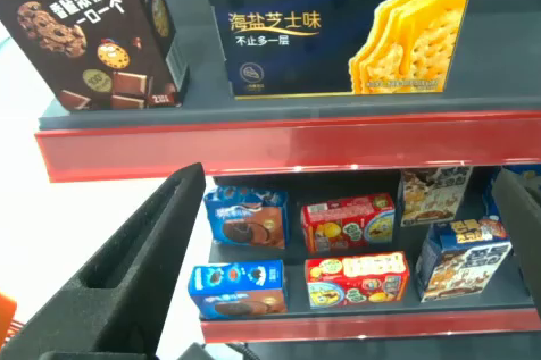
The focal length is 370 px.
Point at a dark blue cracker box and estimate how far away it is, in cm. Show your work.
Location: (234, 289)
Edges: (190, 294), (284, 286)
Size in the image = sqrt((284 - 190)^2 + (294 - 286)^2) = 94 px
Physical size: about 13.0 cm
Distance = focal length * physical size / size in the image = 370 * 13.0 / 94 = 51.2 cm
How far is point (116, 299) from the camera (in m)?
0.08
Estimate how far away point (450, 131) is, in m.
0.27
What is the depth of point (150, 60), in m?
0.24
